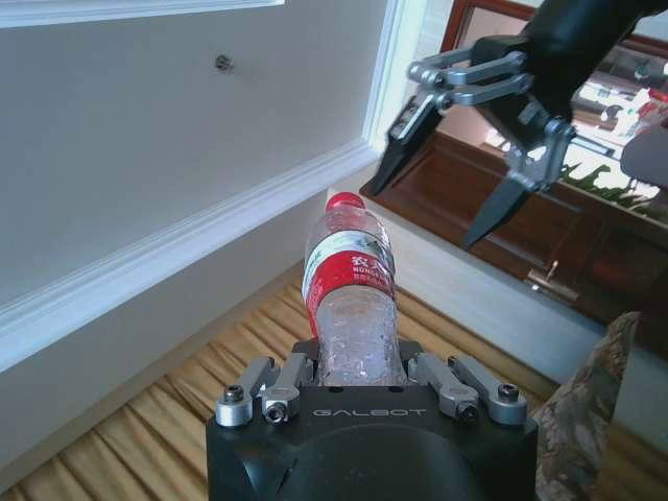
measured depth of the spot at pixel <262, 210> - 1.88 meters.
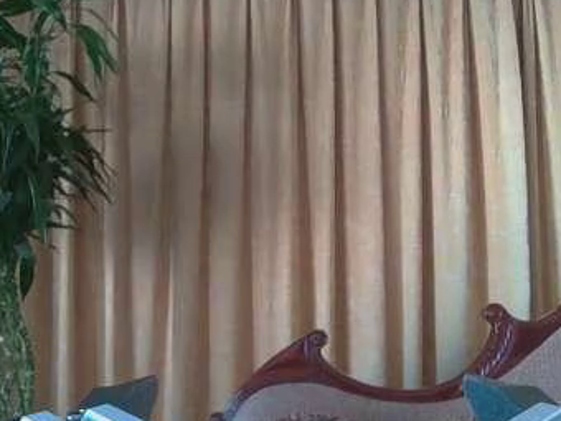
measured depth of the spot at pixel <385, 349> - 2.52 meters.
